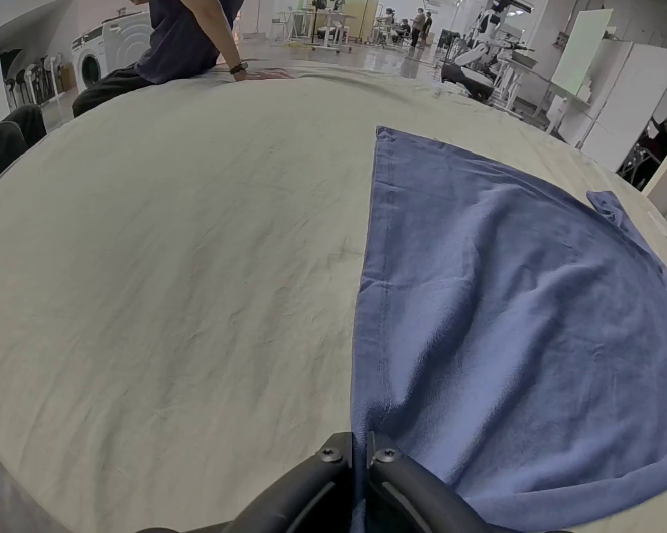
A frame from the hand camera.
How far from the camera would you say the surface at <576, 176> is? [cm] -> Roughly 50.2 centimetres from the viewpoint.
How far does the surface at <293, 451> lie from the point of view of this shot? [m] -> Somewhere near 0.124 metres.
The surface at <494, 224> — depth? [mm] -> Its depth is about 268 millimetres.
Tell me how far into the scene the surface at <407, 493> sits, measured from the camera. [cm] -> It's about 5.8 centimetres away.
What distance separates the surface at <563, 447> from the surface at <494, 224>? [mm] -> Estimated: 221 millimetres.
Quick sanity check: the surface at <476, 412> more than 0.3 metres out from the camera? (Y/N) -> N
